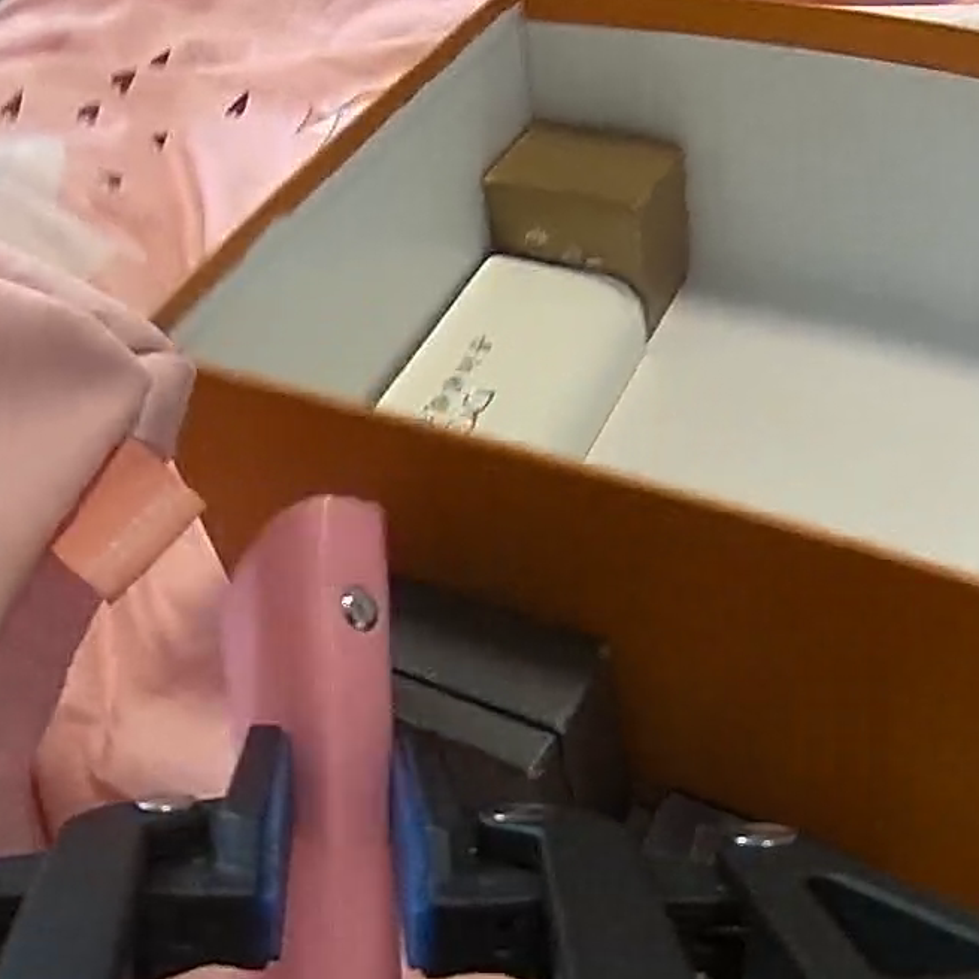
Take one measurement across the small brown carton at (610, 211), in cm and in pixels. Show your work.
Physical size ≈ 7.7 cm
Edges: (500, 152), (688, 253)
Size in pixels = √((688 - 500)² + (253 - 152)²) = 213 px
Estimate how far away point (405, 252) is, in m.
0.345
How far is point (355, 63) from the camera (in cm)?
51.8
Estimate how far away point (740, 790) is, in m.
0.250
